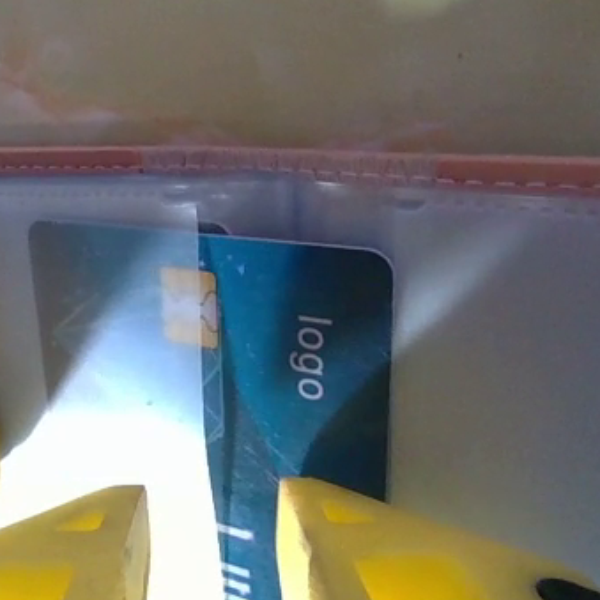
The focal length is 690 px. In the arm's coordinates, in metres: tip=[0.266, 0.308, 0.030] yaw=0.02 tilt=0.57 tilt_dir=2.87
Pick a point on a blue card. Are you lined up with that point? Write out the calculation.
Blue card: pixel (312, 331)
Where the gripper would land: (248, 478)
Error right in the image ~ 0.009 m
Error up in the image ~ 0.024 m
Image right, in the arm's axes = (cos(yaw), sin(yaw)) = (cos(0.02), sin(0.02)) = (1.000, 0.020)
Image up, in the arm's axes = (-sin(yaw), cos(yaw)) = (-0.020, 1.000)
Move = error right * image right + error up * image up = 0.009 * (1.000, 0.020) + 0.024 * (-0.020, 1.000) = (0.009, 0.024) m
Goal = tip + move = (0.266, 0.308) + (0.009, 0.024) = (0.275, 0.332) m
Length of the move = sqrt(0.009**2 + 0.024**2) = 0.026 m
Lined up (within 0.02 m)? 0.026 >= 0.02, so no
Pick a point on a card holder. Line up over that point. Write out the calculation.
Card holder: pixel (425, 170)
Where the gripper would land: (248, 478)
Error right in the image ~ 0.021 m
Error up in the image ~ 0.046 m
Image right, in the arm's axes = (cos(yaw), sin(yaw)) = (cos(0.02), sin(0.02)) = (1.000, 0.020)
Image up, in the arm's axes = (-sin(yaw), cos(yaw)) = (-0.020, 1.000)
Move = error right * image right + error up * image up = 0.021 * (1.000, 0.020) + 0.046 * (-0.020, 1.000) = (0.020, 0.046) m
Goal = tip + move = (0.266, 0.308) + (0.020, 0.046) = (0.286, 0.354) m
Length of the move = sqrt(0.020**2 + 0.046**2) = 0.050 m
Lined up already (within 0.02 m)? 0.050 >= 0.02, so no
